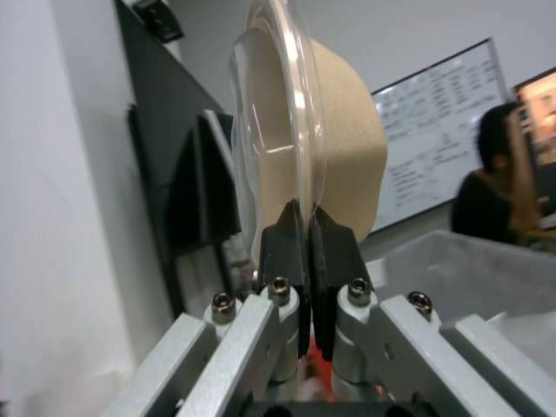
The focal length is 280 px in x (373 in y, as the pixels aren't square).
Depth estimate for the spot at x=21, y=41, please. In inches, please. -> Roughly 33.5 inches.
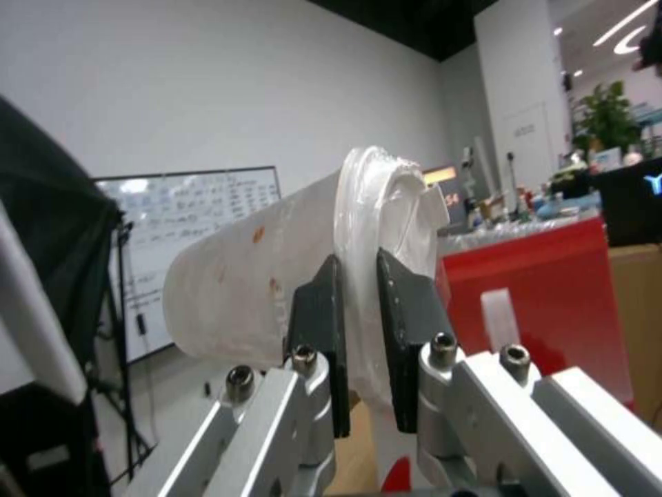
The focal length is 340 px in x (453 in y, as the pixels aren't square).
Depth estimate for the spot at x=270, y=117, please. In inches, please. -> Roughly 130.6 inches.
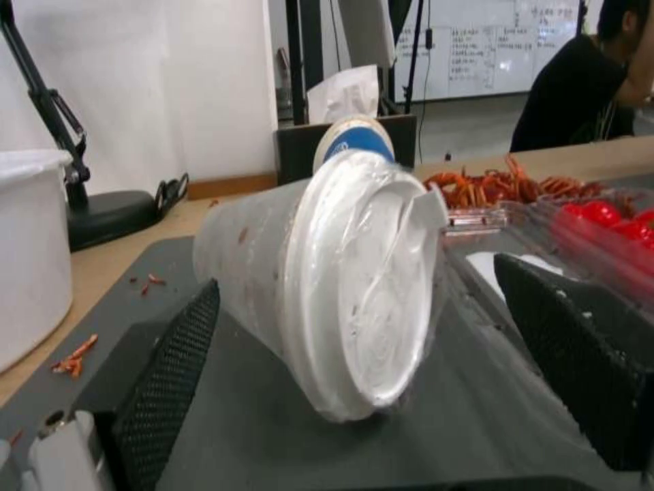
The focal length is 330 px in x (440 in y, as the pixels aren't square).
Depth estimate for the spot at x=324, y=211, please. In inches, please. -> Roughly 4.6 inches.
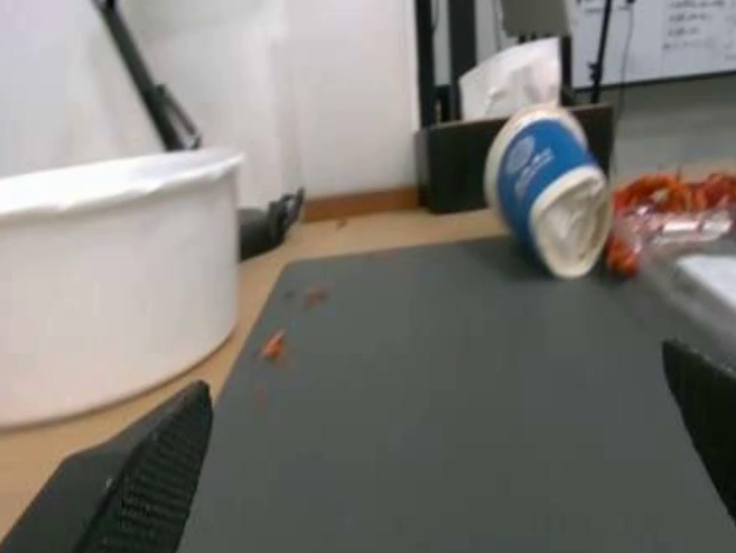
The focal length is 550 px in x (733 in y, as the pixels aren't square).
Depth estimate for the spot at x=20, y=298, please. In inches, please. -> Roughly 11.0 inches.
